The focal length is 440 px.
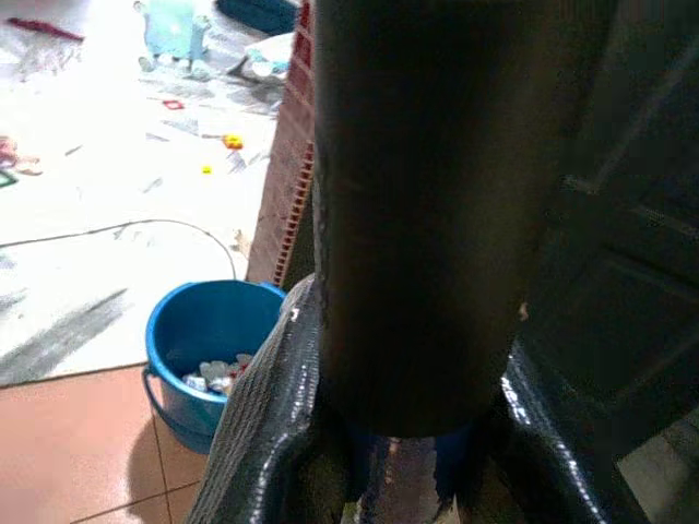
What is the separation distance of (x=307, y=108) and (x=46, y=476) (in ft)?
2.548

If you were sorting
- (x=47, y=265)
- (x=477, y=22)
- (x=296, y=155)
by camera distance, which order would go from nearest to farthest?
(x=477, y=22) < (x=296, y=155) < (x=47, y=265)

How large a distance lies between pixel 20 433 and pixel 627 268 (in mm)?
1140

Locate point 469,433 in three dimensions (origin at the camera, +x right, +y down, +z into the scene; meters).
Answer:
(0.017, 0.025, 0.063)

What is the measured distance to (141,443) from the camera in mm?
833

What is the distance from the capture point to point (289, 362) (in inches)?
2.48

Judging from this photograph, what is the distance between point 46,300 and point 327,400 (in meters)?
1.159

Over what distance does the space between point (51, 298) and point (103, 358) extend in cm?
20.8

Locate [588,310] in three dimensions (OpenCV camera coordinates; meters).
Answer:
(0.479, 0.107, 0.891)

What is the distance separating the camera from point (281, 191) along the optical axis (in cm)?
94.0

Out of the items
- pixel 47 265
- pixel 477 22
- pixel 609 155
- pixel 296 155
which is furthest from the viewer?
pixel 47 265

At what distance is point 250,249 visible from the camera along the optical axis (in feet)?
3.773

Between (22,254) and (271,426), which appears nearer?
(271,426)

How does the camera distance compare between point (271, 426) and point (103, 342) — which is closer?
point (271, 426)

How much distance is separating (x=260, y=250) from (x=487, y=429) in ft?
3.442

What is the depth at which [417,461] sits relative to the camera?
0.063 meters

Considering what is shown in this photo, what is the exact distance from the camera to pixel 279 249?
0.971m

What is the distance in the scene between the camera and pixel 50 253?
1.101 meters

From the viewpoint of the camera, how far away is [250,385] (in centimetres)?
6.3

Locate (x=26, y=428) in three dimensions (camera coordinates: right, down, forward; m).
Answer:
(-0.579, 0.308, 0.800)

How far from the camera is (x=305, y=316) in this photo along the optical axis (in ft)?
0.234

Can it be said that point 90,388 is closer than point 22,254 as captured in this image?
Yes

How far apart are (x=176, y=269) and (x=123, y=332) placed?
24.0cm
